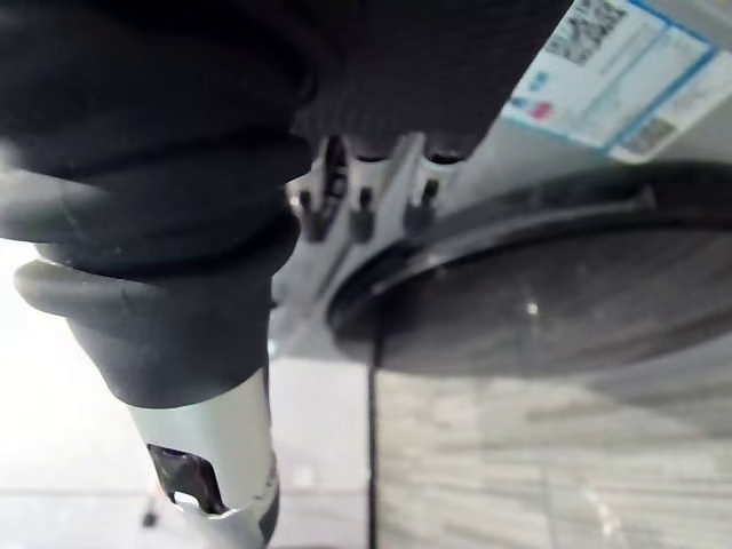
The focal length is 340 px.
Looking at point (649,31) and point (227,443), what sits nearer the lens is point (227,443).
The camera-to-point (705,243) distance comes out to 22.1 centimetres.
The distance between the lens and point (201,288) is 6.0 centimetres.
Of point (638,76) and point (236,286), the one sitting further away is point (638,76).
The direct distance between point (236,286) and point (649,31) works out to 19.4 centimetres.
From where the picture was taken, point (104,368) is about 6.9 centimetres away.
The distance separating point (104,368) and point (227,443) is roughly 3.8 centimetres.
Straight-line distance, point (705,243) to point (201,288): 30.1 centimetres.
